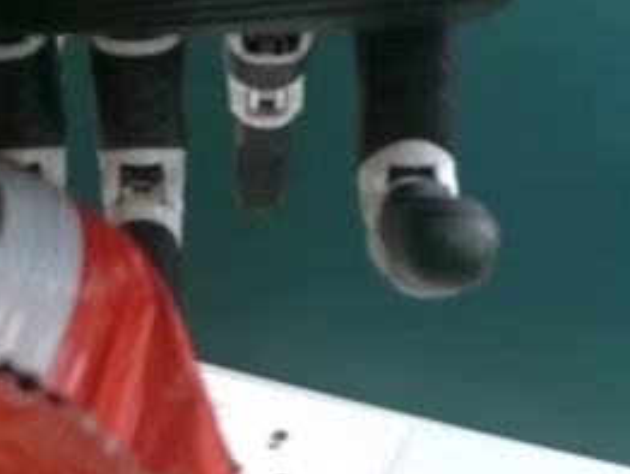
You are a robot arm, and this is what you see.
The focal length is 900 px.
the spot at pixel (371,328) z-depth = 455 mm
the spot at pixel (539,451) z-depth = 415 mm
the spot at pixel (568,179) z-depth = 437 mm
the spot at pixel (621,191) z-depth = 428 mm
the spot at pixel (272,330) z-depth = 470 mm
the spot at pixel (623,446) z-depth = 409 mm
depth to the spot at pixel (325,268) = 466 mm
Distance (the spot at pixel (272,330), the spot at pixel (539,451)) = 148 mm
